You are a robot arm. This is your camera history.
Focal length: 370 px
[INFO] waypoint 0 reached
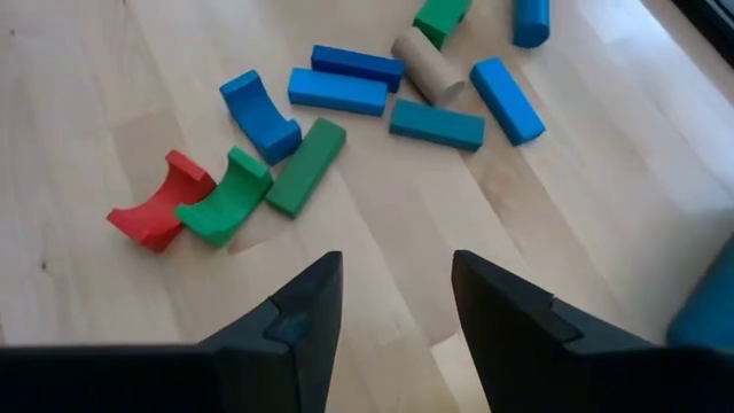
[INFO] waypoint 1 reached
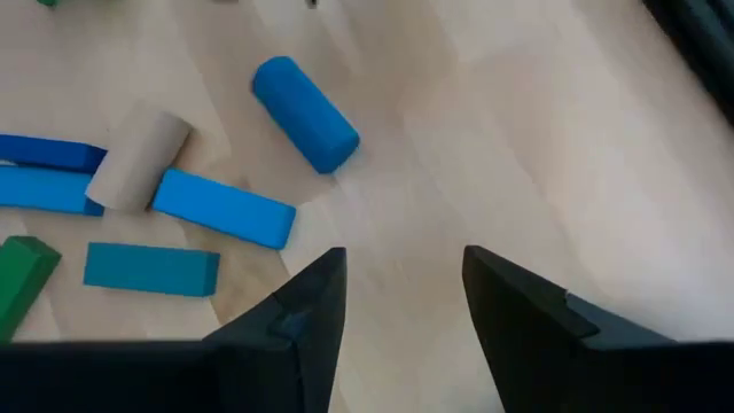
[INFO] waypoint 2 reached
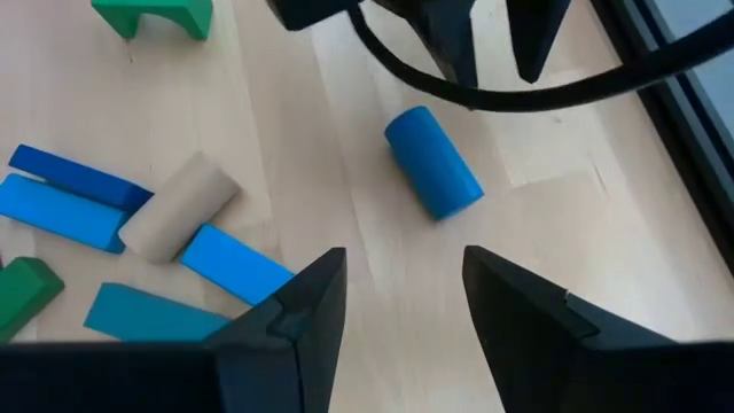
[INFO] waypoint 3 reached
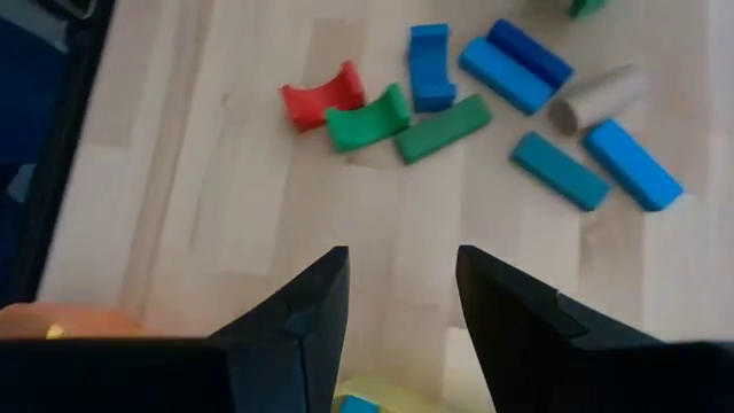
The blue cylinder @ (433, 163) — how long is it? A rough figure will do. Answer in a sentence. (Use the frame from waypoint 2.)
I'd guess 63 millimeters.
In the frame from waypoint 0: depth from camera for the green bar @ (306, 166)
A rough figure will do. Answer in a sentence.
I'd estimate 267 millimeters.
